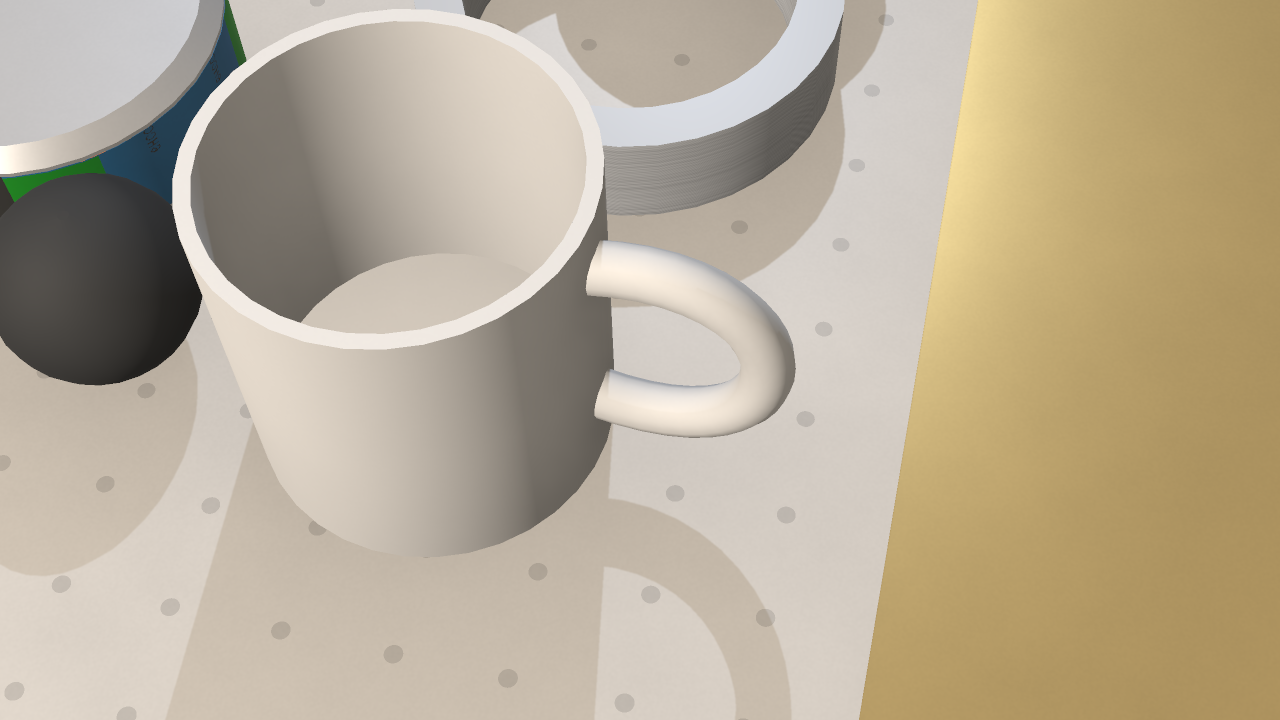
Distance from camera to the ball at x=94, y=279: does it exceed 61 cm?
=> no
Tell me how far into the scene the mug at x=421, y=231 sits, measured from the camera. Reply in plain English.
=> Roughly 36.6 cm.
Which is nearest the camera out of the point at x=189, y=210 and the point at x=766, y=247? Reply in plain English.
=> That would be the point at x=189, y=210.
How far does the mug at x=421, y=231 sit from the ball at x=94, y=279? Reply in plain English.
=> I get 6.9 cm.
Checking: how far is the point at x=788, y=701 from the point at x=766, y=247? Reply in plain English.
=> Looks like 10.4 cm.
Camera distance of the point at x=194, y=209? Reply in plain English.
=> About 29.4 cm.
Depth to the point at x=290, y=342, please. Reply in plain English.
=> Roughly 27.8 cm.
